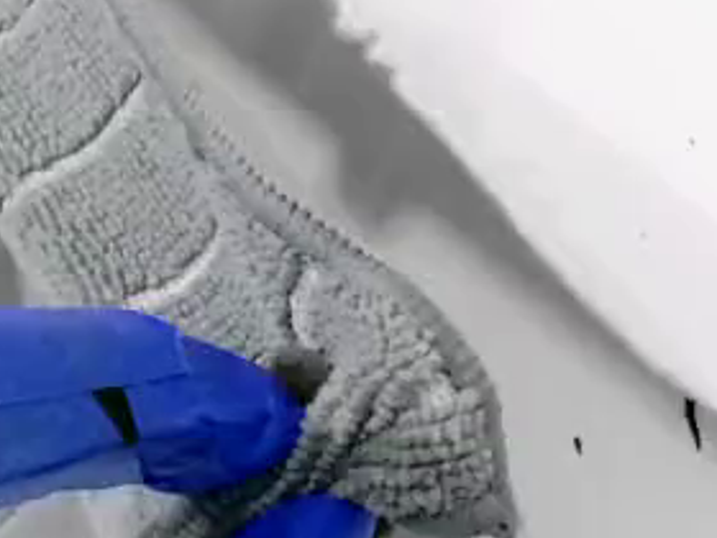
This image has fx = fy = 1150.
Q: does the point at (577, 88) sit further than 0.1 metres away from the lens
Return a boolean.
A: true
